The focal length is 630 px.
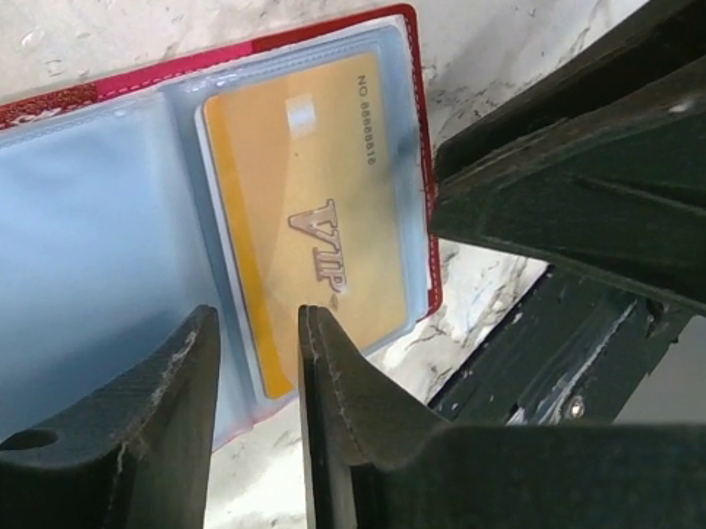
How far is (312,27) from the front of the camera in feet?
0.551

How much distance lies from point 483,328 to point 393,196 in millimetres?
89

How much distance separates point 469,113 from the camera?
0.730 feet

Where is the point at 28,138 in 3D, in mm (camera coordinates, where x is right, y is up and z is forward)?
(-67, 26, 123)

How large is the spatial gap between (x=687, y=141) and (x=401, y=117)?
80 millimetres

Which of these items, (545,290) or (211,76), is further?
(545,290)

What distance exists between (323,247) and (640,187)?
0.263ft

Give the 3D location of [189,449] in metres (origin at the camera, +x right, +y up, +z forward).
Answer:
(-0.027, -0.030, 0.102)

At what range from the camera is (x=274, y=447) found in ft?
0.646

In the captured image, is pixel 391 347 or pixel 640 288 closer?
pixel 640 288

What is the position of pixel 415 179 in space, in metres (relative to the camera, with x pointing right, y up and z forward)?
(0.019, 0.027, 0.201)

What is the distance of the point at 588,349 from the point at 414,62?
0.628 feet

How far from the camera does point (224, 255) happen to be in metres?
0.158

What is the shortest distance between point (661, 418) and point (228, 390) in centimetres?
33.7

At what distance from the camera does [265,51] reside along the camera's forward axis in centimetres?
15.9

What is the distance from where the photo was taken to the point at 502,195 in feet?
0.497

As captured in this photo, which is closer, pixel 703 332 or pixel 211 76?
pixel 211 76

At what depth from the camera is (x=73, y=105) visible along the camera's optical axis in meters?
0.129

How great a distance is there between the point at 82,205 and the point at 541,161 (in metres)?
0.101

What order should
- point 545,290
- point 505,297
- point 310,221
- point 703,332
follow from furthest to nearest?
1. point 703,332
2. point 545,290
3. point 505,297
4. point 310,221

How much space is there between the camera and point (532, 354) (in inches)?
11.47

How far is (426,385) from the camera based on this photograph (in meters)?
0.243

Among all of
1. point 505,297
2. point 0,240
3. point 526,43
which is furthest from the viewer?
point 505,297
